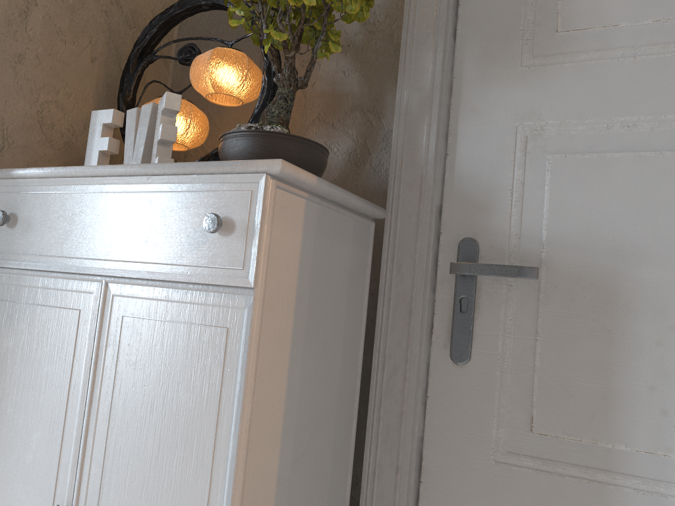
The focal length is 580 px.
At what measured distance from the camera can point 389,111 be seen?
1201 mm

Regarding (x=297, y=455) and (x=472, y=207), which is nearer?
(x=297, y=455)

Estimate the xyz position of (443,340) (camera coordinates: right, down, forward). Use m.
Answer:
(0.15, 0.16, 1.07)

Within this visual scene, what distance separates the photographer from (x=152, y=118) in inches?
41.1

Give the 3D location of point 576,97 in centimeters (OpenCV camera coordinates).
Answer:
(37, -27, 102)

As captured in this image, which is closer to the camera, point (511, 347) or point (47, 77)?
point (511, 347)

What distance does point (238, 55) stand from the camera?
114cm

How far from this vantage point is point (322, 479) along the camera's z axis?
0.95 metres

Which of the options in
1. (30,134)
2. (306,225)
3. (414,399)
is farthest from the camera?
(30,134)

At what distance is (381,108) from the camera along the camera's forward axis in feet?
3.97

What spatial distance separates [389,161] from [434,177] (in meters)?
0.13

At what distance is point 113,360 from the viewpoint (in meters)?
0.88

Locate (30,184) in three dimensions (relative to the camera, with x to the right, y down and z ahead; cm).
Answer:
(-57, -12, 101)

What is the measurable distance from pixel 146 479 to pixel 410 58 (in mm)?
859

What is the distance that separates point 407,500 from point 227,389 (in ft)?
1.45

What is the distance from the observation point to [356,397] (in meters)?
1.05

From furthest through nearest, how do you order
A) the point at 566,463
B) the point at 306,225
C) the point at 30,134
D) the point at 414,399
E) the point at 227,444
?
1. the point at 30,134
2. the point at 414,399
3. the point at 566,463
4. the point at 306,225
5. the point at 227,444

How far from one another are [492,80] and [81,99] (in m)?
0.86

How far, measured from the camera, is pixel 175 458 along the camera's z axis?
2.65ft

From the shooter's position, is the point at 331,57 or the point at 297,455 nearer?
the point at 297,455

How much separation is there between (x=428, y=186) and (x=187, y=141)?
0.51 metres

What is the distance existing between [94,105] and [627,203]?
1106 mm

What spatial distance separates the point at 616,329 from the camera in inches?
37.3
